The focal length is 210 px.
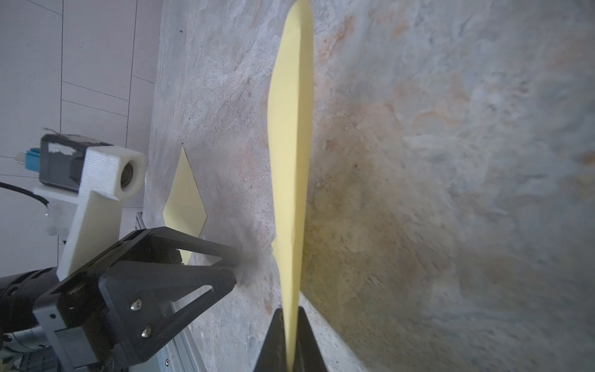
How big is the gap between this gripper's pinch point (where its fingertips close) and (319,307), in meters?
0.04

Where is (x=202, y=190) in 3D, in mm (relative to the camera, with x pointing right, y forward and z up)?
(-112, 275, 8)

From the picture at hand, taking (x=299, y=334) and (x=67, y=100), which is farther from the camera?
(x=67, y=100)

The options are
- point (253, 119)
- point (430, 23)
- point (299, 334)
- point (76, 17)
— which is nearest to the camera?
point (299, 334)

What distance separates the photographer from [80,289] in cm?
14.0

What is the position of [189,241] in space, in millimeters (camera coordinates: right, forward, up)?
(-97, 204, -41)

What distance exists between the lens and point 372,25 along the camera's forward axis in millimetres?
114

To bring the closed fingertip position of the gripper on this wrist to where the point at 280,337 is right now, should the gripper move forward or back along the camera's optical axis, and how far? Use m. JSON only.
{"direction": "back", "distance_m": 0.023}

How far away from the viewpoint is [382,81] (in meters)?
0.11

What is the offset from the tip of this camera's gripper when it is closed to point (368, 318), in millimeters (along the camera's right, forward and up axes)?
(41, 13, -8)

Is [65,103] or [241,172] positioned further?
[65,103]

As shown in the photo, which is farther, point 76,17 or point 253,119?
point 76,17

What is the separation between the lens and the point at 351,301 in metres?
0.12

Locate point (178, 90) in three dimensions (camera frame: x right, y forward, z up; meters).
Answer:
(-0.198, 0.377, 0.180)

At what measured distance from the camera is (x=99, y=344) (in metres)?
0.14

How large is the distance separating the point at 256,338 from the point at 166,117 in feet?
1.43

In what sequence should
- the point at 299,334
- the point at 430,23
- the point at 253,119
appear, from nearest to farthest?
the point at 299,334, the point at 430,23, the point at 253,119

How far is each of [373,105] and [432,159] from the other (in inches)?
1.58

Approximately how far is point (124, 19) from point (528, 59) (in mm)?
761

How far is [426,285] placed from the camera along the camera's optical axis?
0.09 metres

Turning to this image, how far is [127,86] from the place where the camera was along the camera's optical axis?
0.56 meters

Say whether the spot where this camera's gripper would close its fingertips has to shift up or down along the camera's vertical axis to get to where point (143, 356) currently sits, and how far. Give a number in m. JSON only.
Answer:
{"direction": "down", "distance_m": 0.060}

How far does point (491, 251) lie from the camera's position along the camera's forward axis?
0.08 metres

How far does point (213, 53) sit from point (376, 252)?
0.960 feet

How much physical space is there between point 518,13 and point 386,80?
45 millimetres

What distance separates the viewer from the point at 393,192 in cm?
10.2

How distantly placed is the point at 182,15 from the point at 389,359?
1.727 ft
